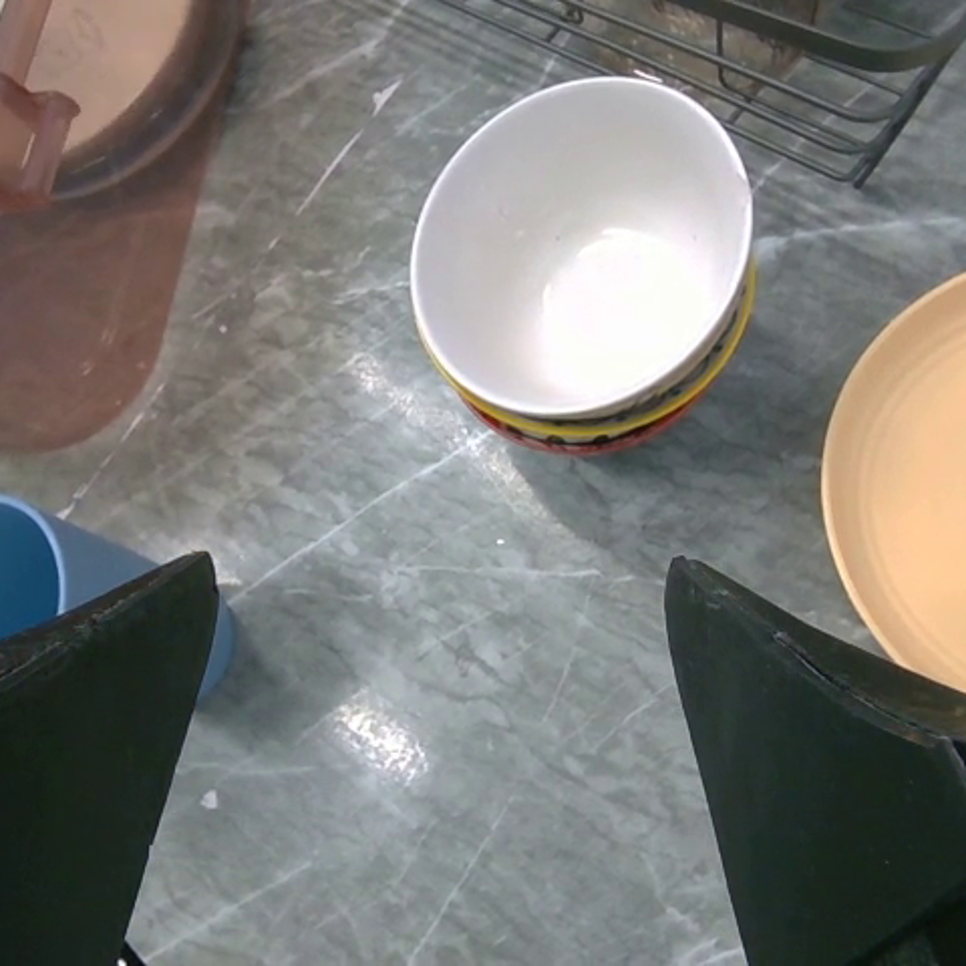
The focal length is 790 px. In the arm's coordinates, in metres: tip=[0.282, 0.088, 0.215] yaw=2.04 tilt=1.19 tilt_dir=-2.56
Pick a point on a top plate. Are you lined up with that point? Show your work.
Top plate: at (960, 431)
Going straight down, the gripper lands at: (589, 660)
Offset right in the picture ≈ 0.153 m
Offset up in the picture ≈ 0.085 m
Picture right, in the arm's axes = (cos(yaw), sin(yaw)) = (cos(2.04), sin(2.04)) = (-0.452, 0.892)
Picture up, in the arm's axes = (-sin(yaw), cos(yaw)) = (-0.892, -0.452)
Move = offset right * picture right + offset up * picture up = 0.153 * (-0.452, 0.892) + 0.085 * (-0.892, -0.452) = (-0.145, 0.098) m
New position = tip + move = (0.282, 0.088) + (-0.145, 0.098) = (0.137, 0.186) m
Distance to move = sqrt((-0.145)^2 + 0.098^2) = 0.175 m
Lined up (within 0.02 m)? 0.175 >= 0.02, so no
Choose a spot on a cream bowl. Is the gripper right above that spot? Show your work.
Cream bowl: at (584, 232)
Going straight down, the gripper lands at: (589, 660)
Offset right in the picture ≈ 0.017 m
Offset up in the picture ≈ 0.156 m
Picture right, in the arm's axes = (cos(yaw), sin(yaw)) = (cos(2.04), sin(2.04)) = (-0.452, 0.892)
Picture up, in the arm's axes = (-sin(yaw), cos(yaw)) = (-0.892, -0.452)
Move = offset right * picture right + offset up * picture up = 0.017 * (-0.452, 0.892) + 0.156 * (-0.892, -0.452) = (-0.147, -0.055) m
New position = tip + move = (0.282, 0.088) + (-0.147, -0.055) = (0.135, 0.033) m
Distance to move = sqrt((-0.147)^2 + (-0.055)^2) = 0.157 m
Lined up (within 0.02 m)? 0.157 >= 0.02, so no
